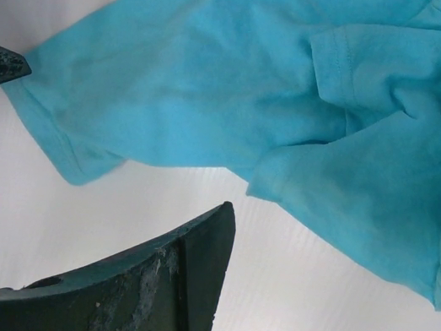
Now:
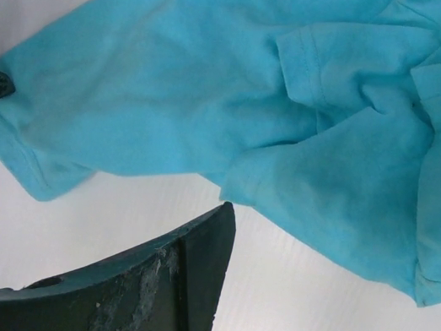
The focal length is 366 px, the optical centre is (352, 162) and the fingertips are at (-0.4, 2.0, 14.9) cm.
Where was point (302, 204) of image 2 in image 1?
[327, 203]
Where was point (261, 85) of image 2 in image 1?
[293, 84]
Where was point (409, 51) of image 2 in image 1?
out of view
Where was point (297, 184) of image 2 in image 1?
[323, 183]
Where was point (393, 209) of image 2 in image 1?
[418, 213]
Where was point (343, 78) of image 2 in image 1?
[375, 80]
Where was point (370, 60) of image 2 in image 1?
[403, 63]
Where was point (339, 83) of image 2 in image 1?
[371, 85]
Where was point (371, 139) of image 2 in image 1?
[400, 143]
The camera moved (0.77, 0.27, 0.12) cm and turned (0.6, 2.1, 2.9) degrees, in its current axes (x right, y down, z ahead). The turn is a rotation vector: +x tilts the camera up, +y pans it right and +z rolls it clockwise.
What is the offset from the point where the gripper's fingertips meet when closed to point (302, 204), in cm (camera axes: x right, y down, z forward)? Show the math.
In image 1: (327, 203)
Lens distortion: small
Without the rotation = (327, 203) rotated by (-0.6, -2.1, -2.9) degrees = (316, 209)
Shift in x = 316 - 302 = 14 px
Pixels from centre = 316 - 352 = -36 px
Depth = (focal length * move right - pixels from centre * move ahead) / shift = (366 * 0.77 - (-36) * 0.12) / 14 = (281.82 - (-4.32)) / 14 = 286.14 / 14 = 20.4 cm
Right of the camera = (x - centre x) * depth / focal length = (302 - 352) * 20.4 / 366 = -2.8 cm
Down from the camera = (y - centre y) * depth / focal length = (204 - 162) * 20.4 / 366 = 2.3 cm
Offset = (right, down, depth) - fingertips = (-2.8, 2.3, 20.4) - (-0.4, 2.0, 14.9) = (-2.4, 0.3, 5.5) cm
Would the fingertips close on that exact spot? no
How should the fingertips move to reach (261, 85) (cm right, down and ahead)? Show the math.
In image 1: (293, 84)
Lens distortion: small
Without the rotation = (293, 84) rotated by (-0.6, -2.1, -2.9) degrees = (275, 91)
Shift in x = 275 - 261 = 14 px
Pixels from centre = 275 - 352 = -77 px
Depth = (focal length * move right - pixels from centre * move ahead) / shift = (366 * 0.77 - (-77) * 0.12) / 14 = (281.82 - (-9.24)) / 14 = 291.06 / 14 = 20.8 cm
Right of the camera = (x - centre x) * depth / focal length = (261 - 352) * 20.8 / 366 = -5.2 cm
Down from the camera = (y - centre y) * depth / focal length = (85 - 162) * 20.8 / 366 = -4.4 cm
Offset = (right, down, depth) - fingertips = (-5.2, -4.4, 20.8) - (-0.4, 2.0, 14.9) = (-4.8, -6.4, 5.9) cm
Would the fingertips close on that exact spot? no
